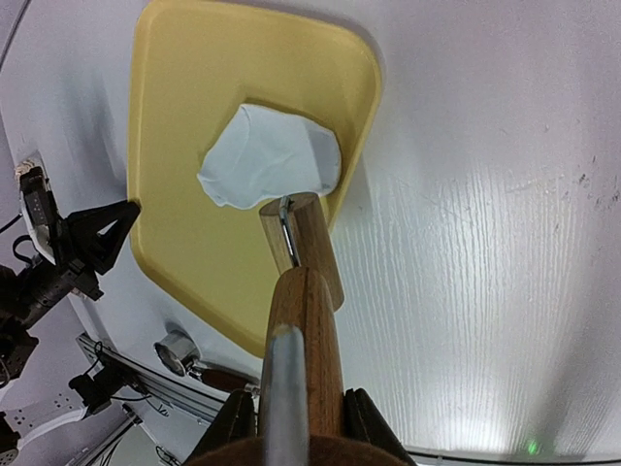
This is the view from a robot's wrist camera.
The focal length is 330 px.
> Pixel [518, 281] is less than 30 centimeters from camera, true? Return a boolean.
true
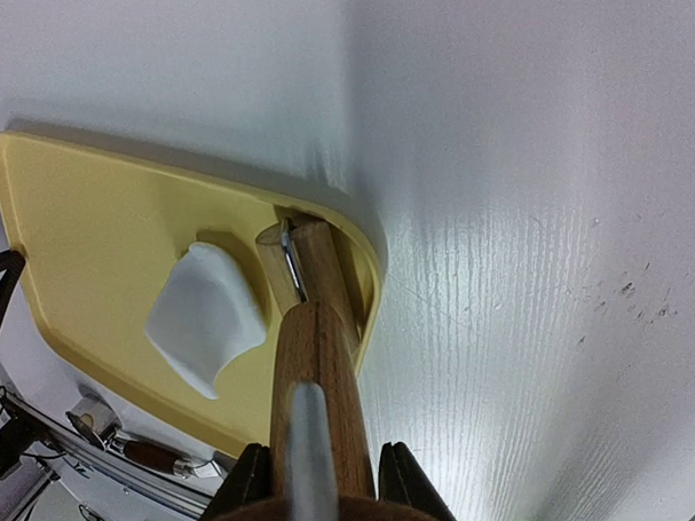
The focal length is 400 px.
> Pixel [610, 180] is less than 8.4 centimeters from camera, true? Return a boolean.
false
